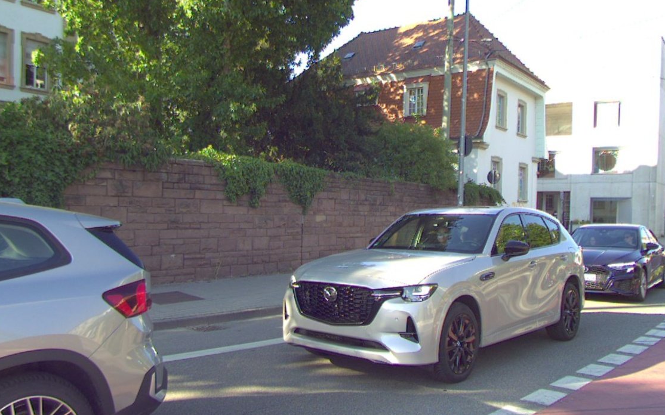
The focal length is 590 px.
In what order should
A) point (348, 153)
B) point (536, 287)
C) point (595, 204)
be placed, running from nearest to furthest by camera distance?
point (536, 287) → point (348, 153) → point (595, 204)

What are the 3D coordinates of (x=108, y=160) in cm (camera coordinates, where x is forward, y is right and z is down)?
(1040, -402, -82)

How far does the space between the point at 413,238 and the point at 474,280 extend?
1.29 metres

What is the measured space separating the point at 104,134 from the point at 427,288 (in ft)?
23.8

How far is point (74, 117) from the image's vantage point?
1061 centimetres

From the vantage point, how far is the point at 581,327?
8449 millimetres

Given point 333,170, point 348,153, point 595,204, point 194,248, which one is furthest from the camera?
point 595,204

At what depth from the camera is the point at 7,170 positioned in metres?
8.99

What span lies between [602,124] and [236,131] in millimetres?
34996

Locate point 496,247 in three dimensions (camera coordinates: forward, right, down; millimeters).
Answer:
(6457, 1737, 413)

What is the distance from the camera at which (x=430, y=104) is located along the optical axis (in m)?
27.7

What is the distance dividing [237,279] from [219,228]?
3.73 ft

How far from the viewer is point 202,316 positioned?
8.68m

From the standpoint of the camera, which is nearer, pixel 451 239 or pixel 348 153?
pixel 451 239

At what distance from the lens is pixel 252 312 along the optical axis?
9.36 metres

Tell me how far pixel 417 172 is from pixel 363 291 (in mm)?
14395

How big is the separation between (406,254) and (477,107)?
21.6 metres

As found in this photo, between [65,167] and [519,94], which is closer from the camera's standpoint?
[65,167]

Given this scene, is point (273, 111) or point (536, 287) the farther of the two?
point (273, 111)

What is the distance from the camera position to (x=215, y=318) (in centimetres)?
882

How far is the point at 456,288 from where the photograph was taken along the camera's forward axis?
5.52 meters

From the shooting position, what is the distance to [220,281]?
11.7m

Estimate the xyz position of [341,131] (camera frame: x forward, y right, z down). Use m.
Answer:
(18.11, 0.24, -2.22)
